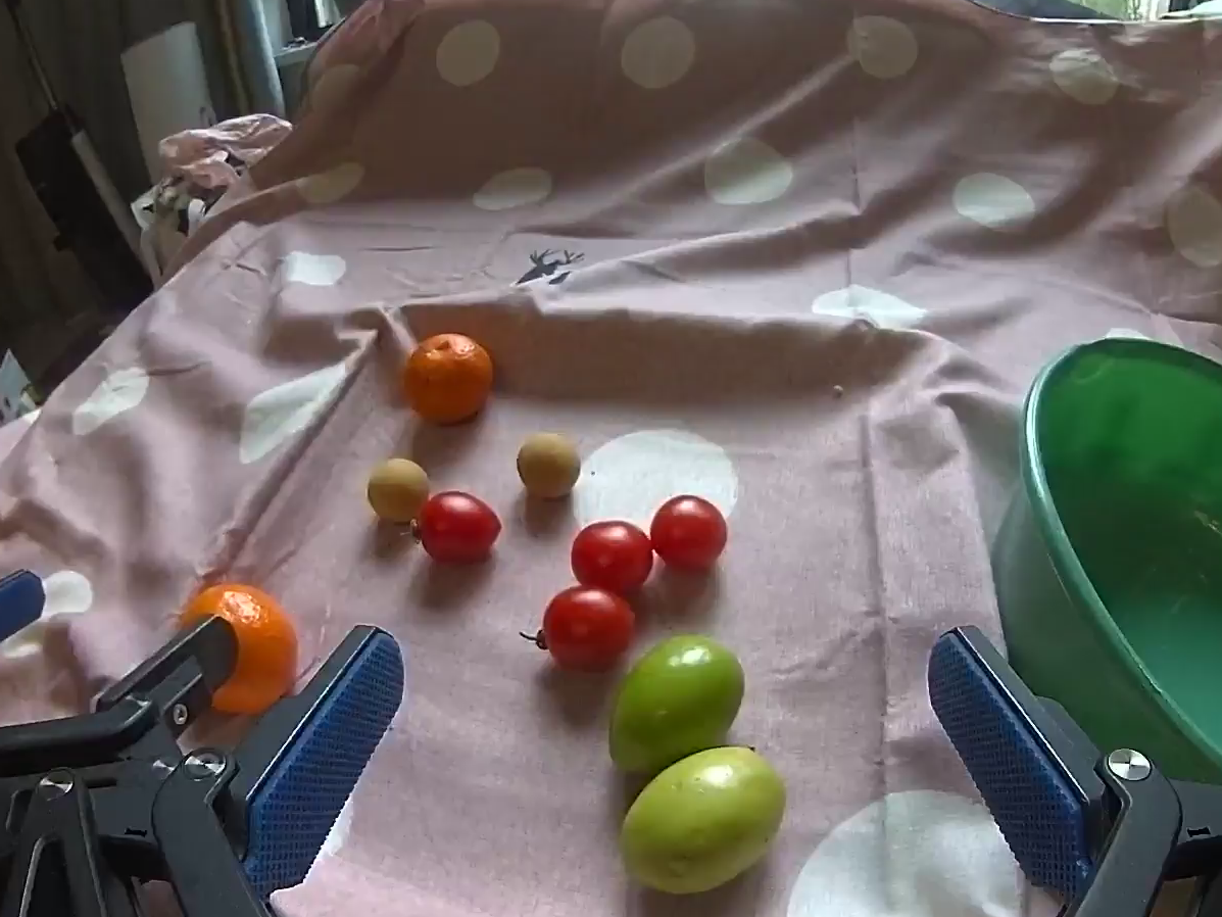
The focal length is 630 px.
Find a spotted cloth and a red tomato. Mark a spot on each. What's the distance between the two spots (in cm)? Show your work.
Spotted cloth: pixel (771, 238), depth ≈ 39.1 cm
Red tomato: pixel (685, 533), depth ≈ 21.9 cm
Offset in the image plane ≈ 17.7 cm
Depth offset = 39.1 - 21.9 = 17.2 cm
Straight-line distance = √(offset in the image plane² + depth offset²) = √(17.7² + 17.2²) = 24.7 cm
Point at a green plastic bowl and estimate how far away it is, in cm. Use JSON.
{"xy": [1202, 579], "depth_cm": 20.5}
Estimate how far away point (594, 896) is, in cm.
14.4
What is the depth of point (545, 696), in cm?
19.4
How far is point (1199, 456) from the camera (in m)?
0.219
